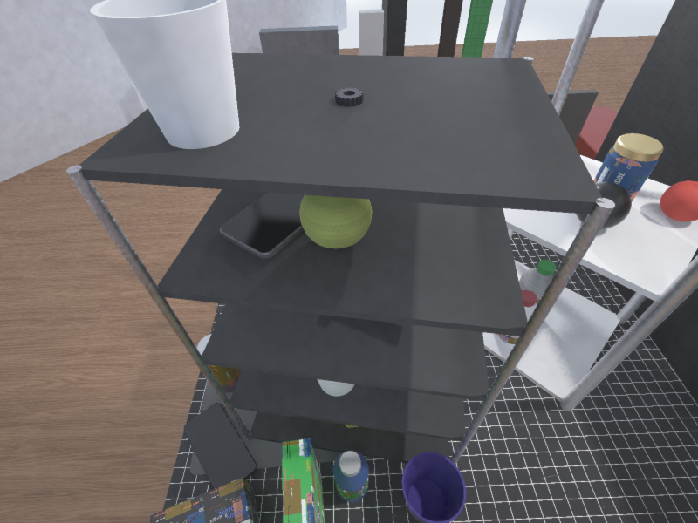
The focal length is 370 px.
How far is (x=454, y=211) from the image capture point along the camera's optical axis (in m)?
0.42

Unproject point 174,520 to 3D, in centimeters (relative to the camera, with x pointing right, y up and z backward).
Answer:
(-24.3, -36.0, -50.9)

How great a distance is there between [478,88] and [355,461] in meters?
0.49

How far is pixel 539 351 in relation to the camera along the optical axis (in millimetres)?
740

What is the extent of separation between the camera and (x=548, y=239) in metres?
0.53

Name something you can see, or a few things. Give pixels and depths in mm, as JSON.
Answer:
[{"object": "cup", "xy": [177, 64], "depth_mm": 223}, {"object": "bottle", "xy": [351, 475], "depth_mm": 509}, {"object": "phone", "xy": [219, 446], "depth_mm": 634}]

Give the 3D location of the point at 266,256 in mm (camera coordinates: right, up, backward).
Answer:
(-84, 5, -375)

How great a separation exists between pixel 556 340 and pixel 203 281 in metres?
0.71

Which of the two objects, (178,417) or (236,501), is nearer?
(236,501)

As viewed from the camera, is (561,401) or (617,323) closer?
(561,401)

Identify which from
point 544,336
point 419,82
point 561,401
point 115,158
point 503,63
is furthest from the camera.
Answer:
point 544,336

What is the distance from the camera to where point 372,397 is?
549 millimetres

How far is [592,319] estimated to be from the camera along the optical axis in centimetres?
78.9

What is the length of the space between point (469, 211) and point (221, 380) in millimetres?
524

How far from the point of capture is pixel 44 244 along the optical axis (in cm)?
212.4

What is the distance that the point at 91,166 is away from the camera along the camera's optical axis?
0.26 meters

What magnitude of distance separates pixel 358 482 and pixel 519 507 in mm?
264

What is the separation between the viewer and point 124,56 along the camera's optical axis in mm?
222
